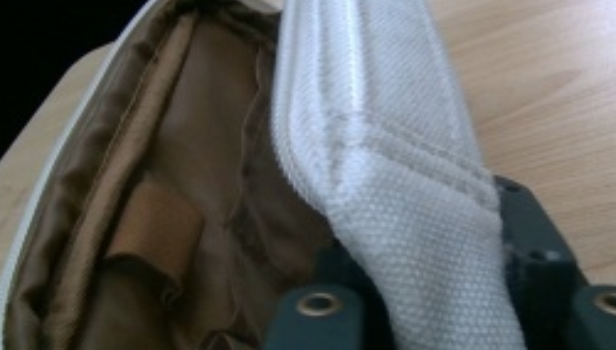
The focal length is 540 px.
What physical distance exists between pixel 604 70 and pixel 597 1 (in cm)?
5.0

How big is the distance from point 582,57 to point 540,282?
18.0 cm

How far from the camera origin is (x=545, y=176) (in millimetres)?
189

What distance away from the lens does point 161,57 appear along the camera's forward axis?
0.568 ft

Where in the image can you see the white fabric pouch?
[365, 139]

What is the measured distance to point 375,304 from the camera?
3.02 inches

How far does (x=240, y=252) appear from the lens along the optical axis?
0.14 m

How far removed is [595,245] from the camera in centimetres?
16.1

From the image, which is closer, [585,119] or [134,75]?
[134,75]

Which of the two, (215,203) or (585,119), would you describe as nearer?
(215,203)

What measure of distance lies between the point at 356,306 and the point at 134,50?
11.7 centimetres

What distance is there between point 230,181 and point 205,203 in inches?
1.01

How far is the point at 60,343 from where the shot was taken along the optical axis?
79 mm

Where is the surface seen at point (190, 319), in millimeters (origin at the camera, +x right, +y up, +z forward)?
(-21, -27, 102)

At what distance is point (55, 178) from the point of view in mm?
98

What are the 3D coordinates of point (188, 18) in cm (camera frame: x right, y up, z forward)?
(-4.1, 5.5, 19.7)

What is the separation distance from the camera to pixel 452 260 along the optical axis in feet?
0.25

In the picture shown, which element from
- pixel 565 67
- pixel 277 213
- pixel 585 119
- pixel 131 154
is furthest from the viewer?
pixel 565 67
